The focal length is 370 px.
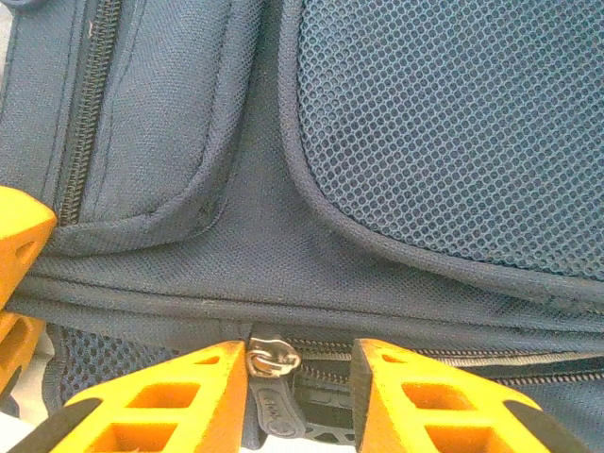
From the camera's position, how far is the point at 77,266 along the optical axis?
0.099 metres

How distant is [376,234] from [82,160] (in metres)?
0.082

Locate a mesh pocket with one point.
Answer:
[452,123]

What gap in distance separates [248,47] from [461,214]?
69 millimetres

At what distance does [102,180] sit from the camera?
0.321 feet

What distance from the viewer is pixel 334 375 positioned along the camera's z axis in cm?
10.0

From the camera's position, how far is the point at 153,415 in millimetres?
59

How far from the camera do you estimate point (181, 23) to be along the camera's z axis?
0.099 meters

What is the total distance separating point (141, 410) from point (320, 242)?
5.4 cm

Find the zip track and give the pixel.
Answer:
[434,356]

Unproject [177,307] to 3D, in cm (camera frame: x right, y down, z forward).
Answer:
(-3.3, 2.1, 9.7)

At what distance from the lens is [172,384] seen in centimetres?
7.1

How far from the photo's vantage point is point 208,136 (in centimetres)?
9.6

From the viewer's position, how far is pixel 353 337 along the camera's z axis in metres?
0.100

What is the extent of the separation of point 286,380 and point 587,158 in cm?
9.0

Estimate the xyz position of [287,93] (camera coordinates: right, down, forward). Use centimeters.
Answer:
(-0.4, -3.2, 9.0)
